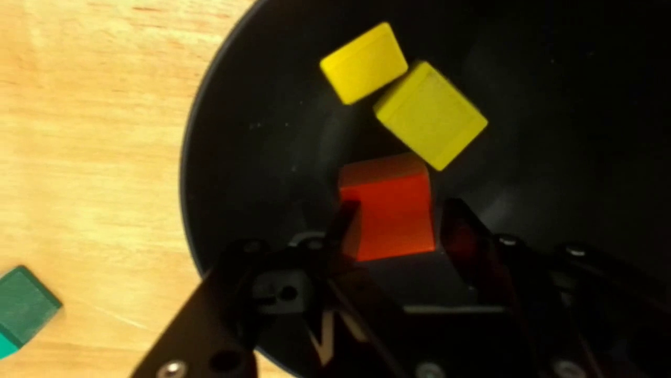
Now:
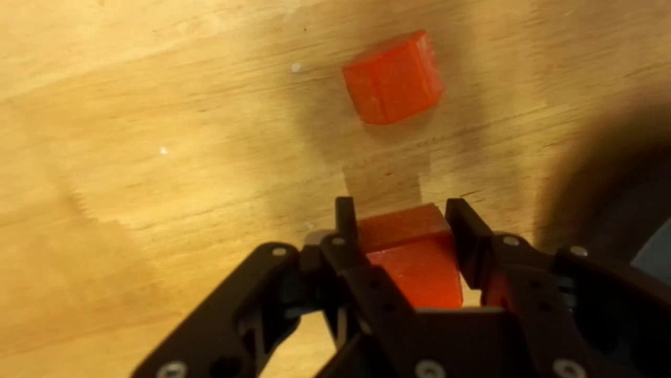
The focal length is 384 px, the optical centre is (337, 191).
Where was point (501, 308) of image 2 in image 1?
on the gripper
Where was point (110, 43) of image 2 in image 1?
out of view
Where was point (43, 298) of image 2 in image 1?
out of view
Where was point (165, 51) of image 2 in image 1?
out of view
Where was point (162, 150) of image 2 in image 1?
out of view
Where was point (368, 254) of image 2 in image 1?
on the gripper
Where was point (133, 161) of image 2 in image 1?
out of view
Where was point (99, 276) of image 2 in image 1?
out of view
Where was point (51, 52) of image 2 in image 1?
out of view
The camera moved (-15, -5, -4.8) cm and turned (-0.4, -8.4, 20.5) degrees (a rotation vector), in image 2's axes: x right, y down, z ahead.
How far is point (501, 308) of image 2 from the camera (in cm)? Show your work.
Match in image 1: it moves with the camera, so can't triangulate
Estimated depth ≈ 9.8 cm
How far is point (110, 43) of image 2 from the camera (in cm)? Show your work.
Match in image 1: out of view, so can't triangulate
Estimated depth ≈ 18.4 cm
